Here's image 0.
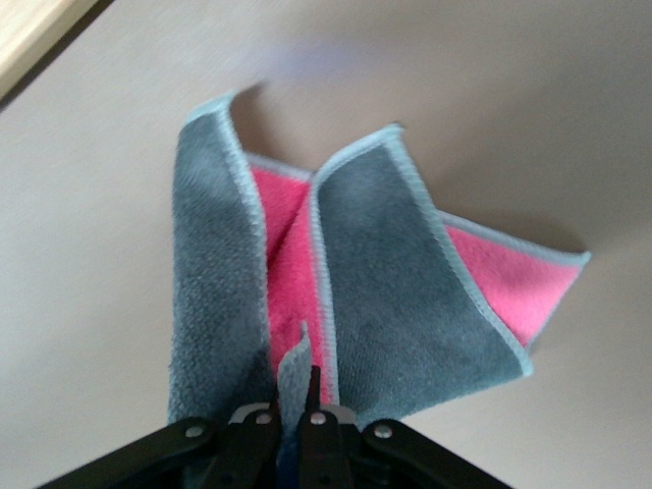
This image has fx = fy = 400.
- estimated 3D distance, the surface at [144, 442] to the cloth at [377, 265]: 11.2 centimeters
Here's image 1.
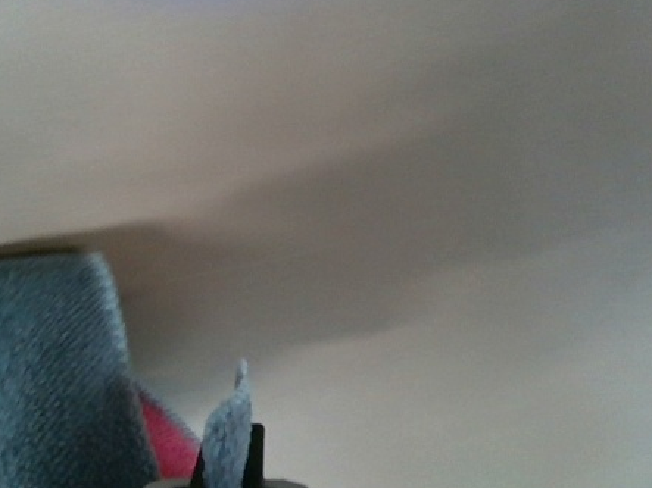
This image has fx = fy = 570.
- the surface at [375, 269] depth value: 22.3 centimeters
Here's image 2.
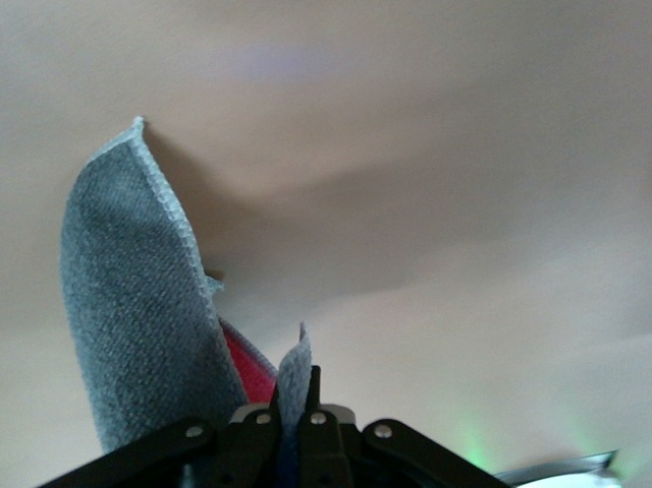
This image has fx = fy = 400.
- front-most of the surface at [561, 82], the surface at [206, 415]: the surface at [206, 415]
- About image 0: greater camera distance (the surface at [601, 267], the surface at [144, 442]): the surface at [601, 267]
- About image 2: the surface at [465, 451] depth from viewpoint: 41.8 centimeters
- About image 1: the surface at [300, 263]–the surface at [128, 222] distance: 6.5 centimeters
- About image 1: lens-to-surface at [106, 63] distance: 16.4 centimeters
